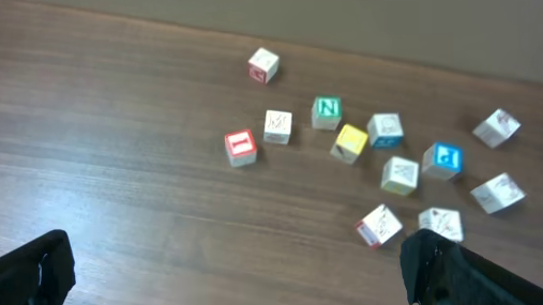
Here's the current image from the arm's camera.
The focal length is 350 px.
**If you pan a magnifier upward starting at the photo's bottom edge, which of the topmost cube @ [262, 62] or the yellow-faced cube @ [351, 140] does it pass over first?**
The yellow-faced cube.

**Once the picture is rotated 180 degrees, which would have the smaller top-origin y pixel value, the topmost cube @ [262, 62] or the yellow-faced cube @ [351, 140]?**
The yellow-faced cube.

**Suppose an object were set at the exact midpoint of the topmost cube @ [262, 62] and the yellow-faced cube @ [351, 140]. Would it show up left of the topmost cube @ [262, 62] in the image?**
No.

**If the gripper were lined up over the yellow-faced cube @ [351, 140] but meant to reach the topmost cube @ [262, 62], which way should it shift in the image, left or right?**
Left.

